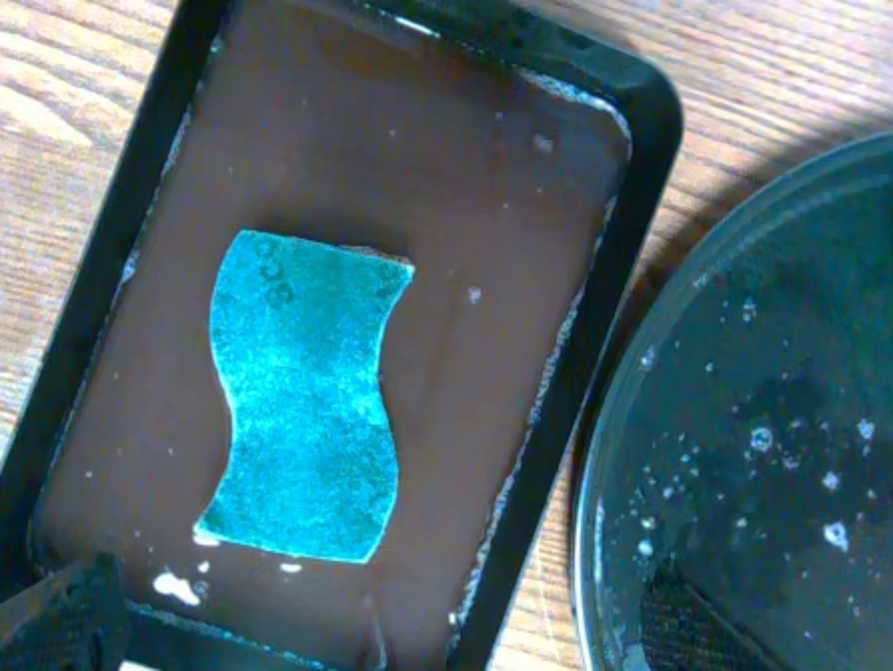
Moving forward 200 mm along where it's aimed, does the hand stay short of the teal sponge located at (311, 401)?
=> no
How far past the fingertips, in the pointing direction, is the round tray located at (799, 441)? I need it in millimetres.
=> 170
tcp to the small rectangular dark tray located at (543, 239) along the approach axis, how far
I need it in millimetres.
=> 195
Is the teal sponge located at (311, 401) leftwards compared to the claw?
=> yes
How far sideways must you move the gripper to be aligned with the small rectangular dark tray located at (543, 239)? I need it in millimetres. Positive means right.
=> 65
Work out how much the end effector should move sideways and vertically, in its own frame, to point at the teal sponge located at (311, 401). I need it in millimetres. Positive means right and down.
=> [-30, 57]
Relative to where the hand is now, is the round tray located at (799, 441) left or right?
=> right
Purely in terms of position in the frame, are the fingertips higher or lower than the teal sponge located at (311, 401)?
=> lower
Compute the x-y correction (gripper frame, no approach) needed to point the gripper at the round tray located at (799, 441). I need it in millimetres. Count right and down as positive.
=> [182, 84]
